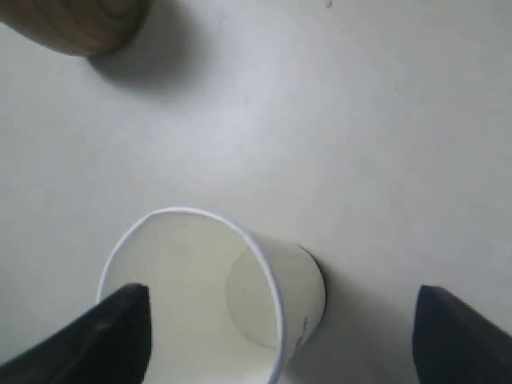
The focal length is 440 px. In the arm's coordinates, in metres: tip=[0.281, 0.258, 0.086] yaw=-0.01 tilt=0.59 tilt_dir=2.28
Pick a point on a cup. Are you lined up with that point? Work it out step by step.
Cup: pixel (237, 293)
Spot straight below the gripper: (365, 282)
Gap right in the image ≈ -0.065 m
Gap up in the image ≈ -0.010 m
Image right, in the arm's axes = (cos(yaw), sin(yaw)) = (cos(-0.01), sin(-0.01)) = (1.000, -0.010)
Image up, in the arm's axes = (-sin(yaw), cos(yaw)) = (0.010, 1.000)
Move = gap right * image right + gap up * image up = -0.065 * (1.000, -0.010) + (-0.010) * (0.010, 1.000) = (-0.065, -0.009) m
Target = tip + move = (0.281, 0.258) + (-0.065, -0.009) = (0.216, 0.249) m
Length of the move = sqrt((-0.065)^2 + (-0.009)^2) = 0.066 m
Lined up (within 0.02 m)? 0.066 >= 0.02, so no
